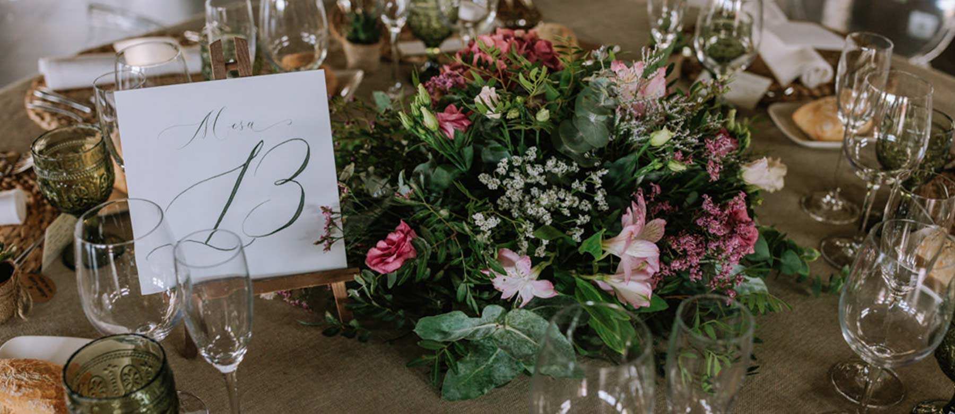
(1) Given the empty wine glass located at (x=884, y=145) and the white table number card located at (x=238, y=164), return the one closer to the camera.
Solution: The white table number card
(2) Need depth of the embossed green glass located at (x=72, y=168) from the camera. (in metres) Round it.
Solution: 1.11 metres
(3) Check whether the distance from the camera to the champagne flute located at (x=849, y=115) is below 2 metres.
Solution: Yep
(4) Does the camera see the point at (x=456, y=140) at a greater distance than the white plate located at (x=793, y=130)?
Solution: Nope
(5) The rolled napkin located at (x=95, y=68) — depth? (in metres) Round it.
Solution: 1.40 metres
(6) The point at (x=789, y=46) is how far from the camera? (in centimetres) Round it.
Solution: 147 centimetres
